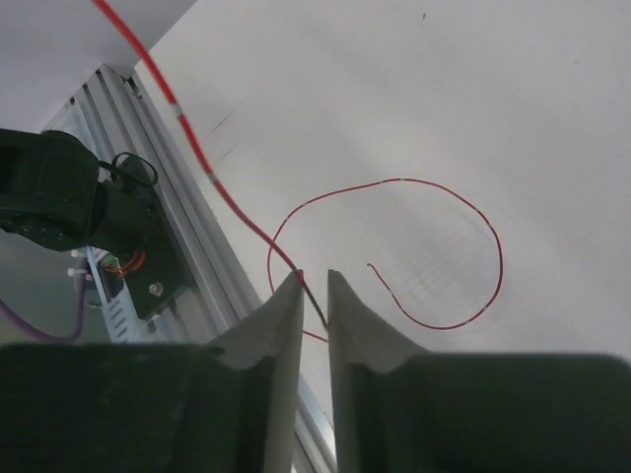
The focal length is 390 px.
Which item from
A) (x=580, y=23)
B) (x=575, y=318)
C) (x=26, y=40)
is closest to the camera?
(x=575, y=318)

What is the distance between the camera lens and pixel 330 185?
33.5 centimetres

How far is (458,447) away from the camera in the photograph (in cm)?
2.9

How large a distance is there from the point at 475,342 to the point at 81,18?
0.614m

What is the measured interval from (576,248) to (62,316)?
0.505 m

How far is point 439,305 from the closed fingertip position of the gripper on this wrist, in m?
0.151

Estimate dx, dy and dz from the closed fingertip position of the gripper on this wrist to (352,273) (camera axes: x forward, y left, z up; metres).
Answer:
(0.154, -0.030, -0.007)

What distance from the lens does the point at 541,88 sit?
0.283 meters

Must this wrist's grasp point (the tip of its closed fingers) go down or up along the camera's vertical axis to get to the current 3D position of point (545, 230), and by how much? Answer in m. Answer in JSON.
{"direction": "up", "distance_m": 0.025}

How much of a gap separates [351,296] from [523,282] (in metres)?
0.183

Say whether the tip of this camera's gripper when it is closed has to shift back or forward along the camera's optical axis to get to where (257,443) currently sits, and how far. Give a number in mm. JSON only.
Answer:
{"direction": "back", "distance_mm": 90}

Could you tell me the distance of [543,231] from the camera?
0.837ft

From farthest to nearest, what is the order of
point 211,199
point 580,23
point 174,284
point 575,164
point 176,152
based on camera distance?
point 176,152 > point 211,199 > point 174,284 > point 580,23 > point 575,164

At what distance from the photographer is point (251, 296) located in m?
0.337

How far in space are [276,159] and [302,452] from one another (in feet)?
0.829

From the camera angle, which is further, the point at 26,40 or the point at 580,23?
the point at 26,40

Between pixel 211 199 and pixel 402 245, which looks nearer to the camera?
pixel 402 245

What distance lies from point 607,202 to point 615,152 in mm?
36

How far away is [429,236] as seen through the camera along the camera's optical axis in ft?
0.940

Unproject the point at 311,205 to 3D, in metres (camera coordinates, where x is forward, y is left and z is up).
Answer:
(0.338, 0.005, 0.032)

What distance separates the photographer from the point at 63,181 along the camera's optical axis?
299 millimetres

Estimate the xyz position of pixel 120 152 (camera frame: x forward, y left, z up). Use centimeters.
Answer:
(47.6, 24.4, 11.2)

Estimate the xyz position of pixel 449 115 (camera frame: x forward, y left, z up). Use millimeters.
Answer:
(308, -106, 101)

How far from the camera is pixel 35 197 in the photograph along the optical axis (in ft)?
0.930

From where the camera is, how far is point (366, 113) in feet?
1.121

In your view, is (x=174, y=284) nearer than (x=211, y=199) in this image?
Yes

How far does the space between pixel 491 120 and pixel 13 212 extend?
36.8cm
